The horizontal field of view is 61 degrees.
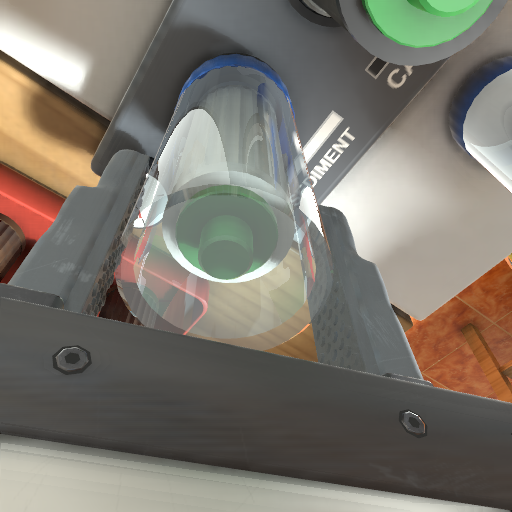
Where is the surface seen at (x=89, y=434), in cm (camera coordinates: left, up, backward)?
(1.9, -2.0, -5.0)

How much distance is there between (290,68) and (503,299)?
154.5 cm

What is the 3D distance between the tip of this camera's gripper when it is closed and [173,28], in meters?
0.115

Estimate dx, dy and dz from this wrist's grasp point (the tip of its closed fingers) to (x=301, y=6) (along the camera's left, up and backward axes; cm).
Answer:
(-3.0, 9.9, -5.3)

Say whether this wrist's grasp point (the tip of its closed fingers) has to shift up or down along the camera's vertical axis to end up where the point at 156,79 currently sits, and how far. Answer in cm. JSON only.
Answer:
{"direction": "up", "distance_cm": 7.4}

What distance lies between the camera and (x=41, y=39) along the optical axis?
9.50 inches

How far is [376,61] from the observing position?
0.223 meters

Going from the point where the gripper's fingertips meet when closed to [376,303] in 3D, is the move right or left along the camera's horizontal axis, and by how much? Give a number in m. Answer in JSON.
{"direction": "right", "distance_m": 0.040}

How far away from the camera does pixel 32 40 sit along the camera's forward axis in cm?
24.2

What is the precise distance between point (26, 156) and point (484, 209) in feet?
1.022

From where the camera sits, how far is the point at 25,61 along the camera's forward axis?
248 millimetres

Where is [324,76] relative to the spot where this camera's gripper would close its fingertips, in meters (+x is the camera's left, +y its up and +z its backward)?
(-0.045, 0.075, -0.075)

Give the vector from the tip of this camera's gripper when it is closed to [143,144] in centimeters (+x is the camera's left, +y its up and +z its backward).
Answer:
(5.4, 4.5, -9.5)

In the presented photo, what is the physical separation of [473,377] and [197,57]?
1.861 m

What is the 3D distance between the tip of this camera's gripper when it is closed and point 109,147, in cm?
12.8

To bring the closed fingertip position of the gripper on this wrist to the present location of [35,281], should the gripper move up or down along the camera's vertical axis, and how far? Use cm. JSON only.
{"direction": "down", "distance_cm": 2.2}

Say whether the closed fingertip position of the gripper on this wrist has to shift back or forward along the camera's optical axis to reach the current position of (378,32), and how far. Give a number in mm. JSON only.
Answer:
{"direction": "back", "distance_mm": 45}

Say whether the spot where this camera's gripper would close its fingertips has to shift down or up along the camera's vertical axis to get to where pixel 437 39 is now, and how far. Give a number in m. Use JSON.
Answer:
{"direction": "up", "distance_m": 0.034}

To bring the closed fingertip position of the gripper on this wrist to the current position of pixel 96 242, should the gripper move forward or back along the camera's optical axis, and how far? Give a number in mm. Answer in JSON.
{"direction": "back", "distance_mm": 54}

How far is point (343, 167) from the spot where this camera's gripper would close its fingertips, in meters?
0.126
